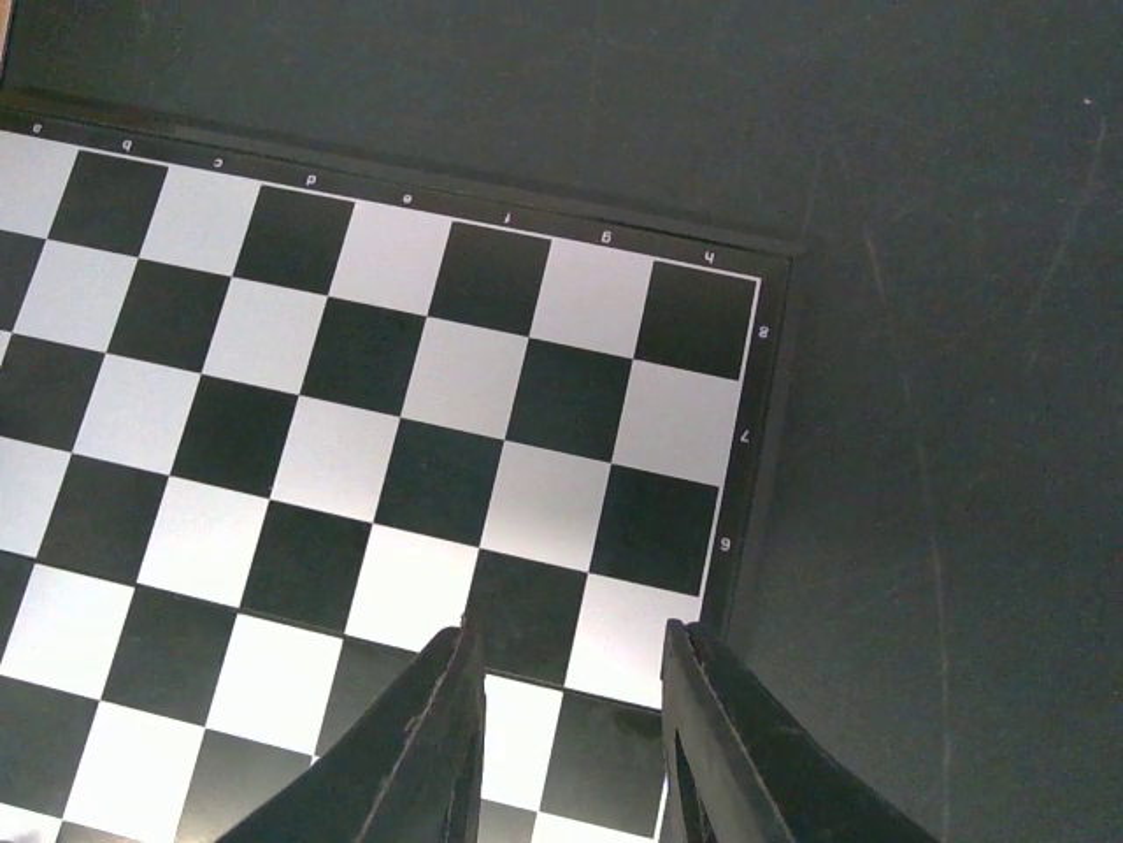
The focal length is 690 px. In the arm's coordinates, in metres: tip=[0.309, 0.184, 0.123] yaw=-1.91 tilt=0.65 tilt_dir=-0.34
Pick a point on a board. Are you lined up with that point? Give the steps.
Board: pixel (329, 411)
Where the gripper would land if lowered straight down: (572, 612)
Offset right in the picture ≈ -0.072 m
Offset up in the picture ≈ 0.057 m
Picture right, in the arm's axes = (cos(yaw), sin(yaw)) = (cos(-1.91), sin(-1.91)) = (-0.333, -0.943)
Picture up, in the arm's axes = (-sin(yaw), cos(yaw)) = (0.943, -0.333)
Move = offset right × picture right + offset up × picture up = -0.072 × (-0.333, -0.943) + 0.057 × (0.943, -0.333) = (0.078, 0.049) m
New position = tip + move = (0.309, 0.184) + (0.078, 0.049) = (0.387, 0.233) m
Length of the move = √(0.078² + 0.049²) = 0.092 m
Lined up (within 0.02 m)? 0.092 ≥ 0.02, so no
